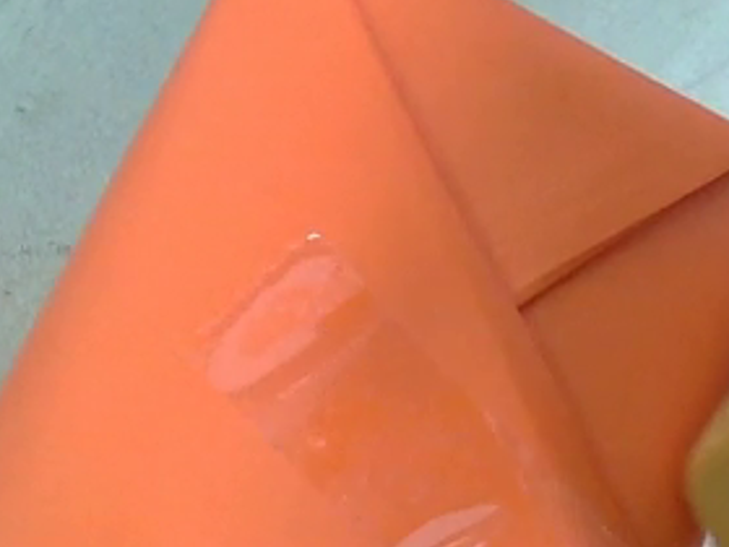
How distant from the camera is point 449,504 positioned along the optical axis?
95mm

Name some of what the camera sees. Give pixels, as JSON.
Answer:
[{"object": "clear tape strip", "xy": [363, 425]}]

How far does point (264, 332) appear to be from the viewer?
0.096 m

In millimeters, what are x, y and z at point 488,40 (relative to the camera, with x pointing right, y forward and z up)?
(14, 115, 26)

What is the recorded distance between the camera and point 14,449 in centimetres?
8.8

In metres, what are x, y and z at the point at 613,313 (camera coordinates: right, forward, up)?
(0.027, 0.108, -0.004)

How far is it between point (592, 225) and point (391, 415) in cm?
3.2

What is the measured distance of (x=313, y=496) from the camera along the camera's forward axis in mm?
92

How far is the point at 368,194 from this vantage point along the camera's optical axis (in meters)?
0.104

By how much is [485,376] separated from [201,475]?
0.098 ft

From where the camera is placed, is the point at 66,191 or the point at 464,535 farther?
the point at 66,191

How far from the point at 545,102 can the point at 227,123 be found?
0.115ft

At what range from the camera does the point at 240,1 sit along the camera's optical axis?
0.111 meters

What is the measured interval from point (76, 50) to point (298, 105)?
0.177 m

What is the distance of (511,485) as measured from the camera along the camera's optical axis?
3.83 inches

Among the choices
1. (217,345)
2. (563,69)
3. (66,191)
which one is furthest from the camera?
(66,191)

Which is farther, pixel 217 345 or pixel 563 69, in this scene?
pixel 563 69

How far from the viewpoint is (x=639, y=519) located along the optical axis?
0.337ft
